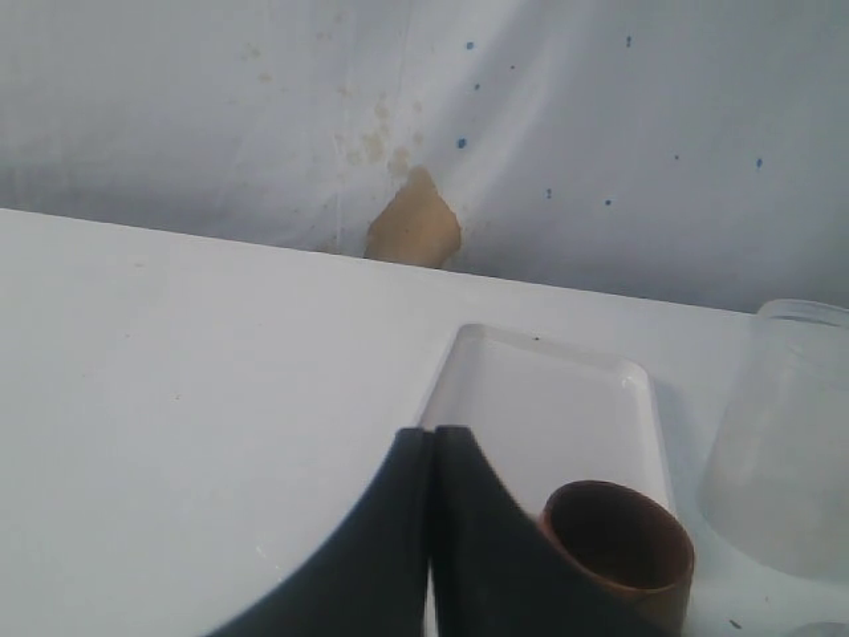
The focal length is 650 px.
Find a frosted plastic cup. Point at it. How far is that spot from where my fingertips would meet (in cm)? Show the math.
Where the fingertips would meet: pixel (431, 463), depth ~ 12.0 cm
Frosted plastic cup: pixel (774, 494), depth ~ 38.9 cm
Ahead = object depth - fingertip depth = 38.9 - 12.0 = 26.9 cm
Right of the fingertips ~ 20.5 cm
Down from the fingertips ~ 8.9 cm
Straight-line distance = sqrt(ahead**2 + right**2 + down**2) = sqrt(26.9**2 + 20.5**2 + 8.9**2) = 35.0 cm
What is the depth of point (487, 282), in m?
0.74
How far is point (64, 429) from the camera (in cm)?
42.6
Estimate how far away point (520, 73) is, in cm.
69.8
